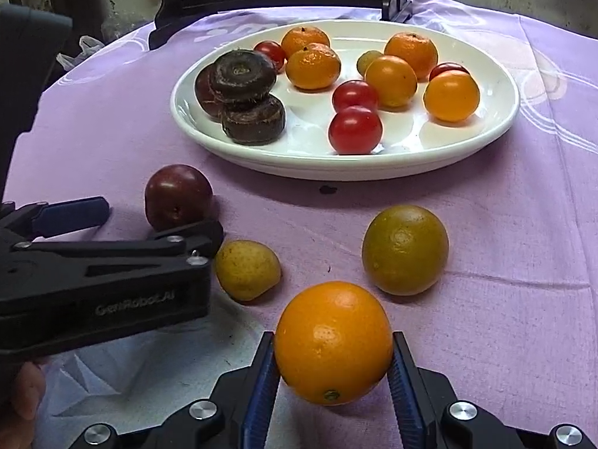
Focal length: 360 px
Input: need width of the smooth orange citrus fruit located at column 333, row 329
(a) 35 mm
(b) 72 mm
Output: (a) 35 mm
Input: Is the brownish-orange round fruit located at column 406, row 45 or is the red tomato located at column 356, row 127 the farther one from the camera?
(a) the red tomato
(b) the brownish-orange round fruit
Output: (b) the brownish-orange round fruit
